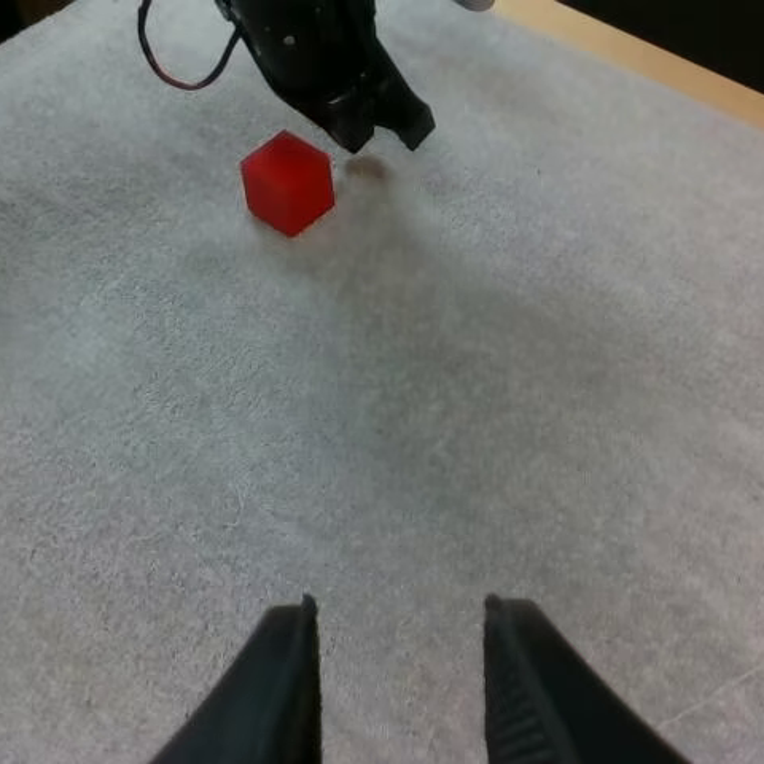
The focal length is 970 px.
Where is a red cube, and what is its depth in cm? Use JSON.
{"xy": [285, 175], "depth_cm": 56.6}
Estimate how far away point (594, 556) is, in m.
0.45
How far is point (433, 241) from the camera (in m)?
0.58
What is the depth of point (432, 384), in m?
0.52
